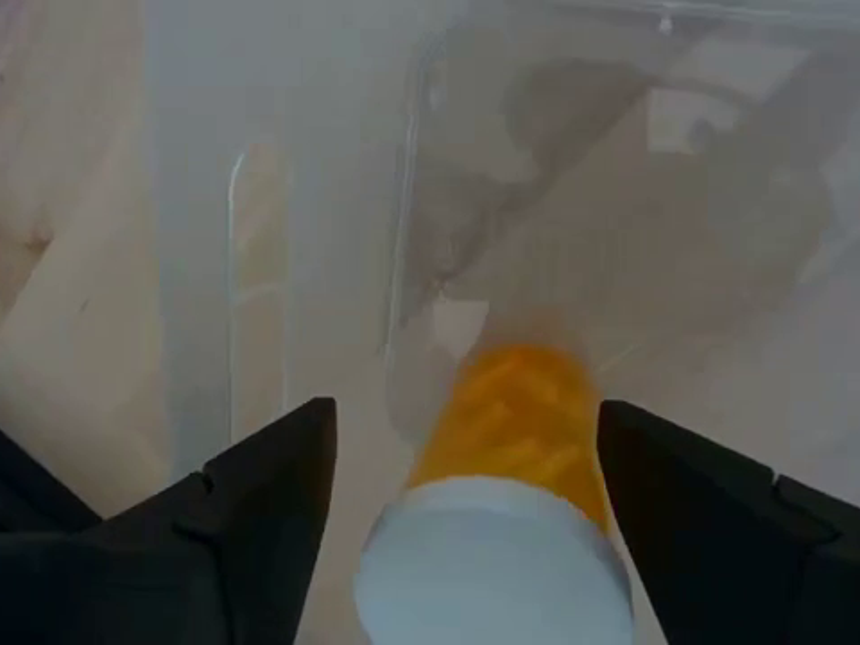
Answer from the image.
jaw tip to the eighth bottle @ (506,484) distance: 2 centimeters
